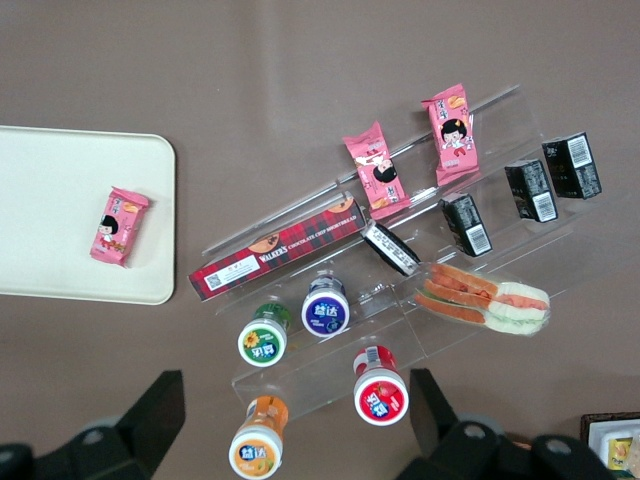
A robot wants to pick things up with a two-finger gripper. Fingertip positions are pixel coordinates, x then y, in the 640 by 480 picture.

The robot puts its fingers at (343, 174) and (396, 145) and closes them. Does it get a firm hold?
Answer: Yes

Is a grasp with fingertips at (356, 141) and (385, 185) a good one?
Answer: No

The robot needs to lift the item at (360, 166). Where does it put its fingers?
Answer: [[352, 182], [396, 162]]

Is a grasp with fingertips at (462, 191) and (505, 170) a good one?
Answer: No

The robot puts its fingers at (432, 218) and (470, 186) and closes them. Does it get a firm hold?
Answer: Yes

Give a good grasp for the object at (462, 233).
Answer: [[433, 216], [476, 196]]

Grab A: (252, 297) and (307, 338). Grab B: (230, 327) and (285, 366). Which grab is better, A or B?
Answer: B

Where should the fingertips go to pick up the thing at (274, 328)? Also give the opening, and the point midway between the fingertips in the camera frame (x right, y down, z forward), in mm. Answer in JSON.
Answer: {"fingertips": [[238, 322], [293, 348]], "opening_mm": 75, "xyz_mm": [-72, 117, 474]}

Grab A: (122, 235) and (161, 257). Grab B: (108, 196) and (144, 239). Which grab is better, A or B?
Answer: B

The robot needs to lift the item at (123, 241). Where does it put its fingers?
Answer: [[97, 220], [146, 247]]

